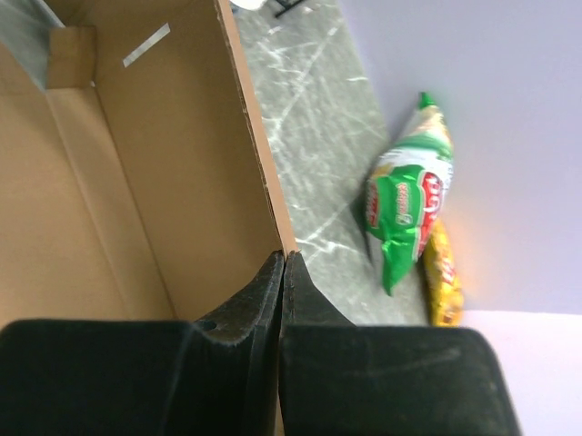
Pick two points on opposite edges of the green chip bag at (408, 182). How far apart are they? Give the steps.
Real size ≈ 25.2 cm
Opposite edges: (374, 266), (439, 109)
Apparent size = √((439 − 374)² + (266 − 109)²) = 170 px
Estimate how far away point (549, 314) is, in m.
0.659
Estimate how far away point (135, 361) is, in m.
0.031
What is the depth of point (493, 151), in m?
0.555
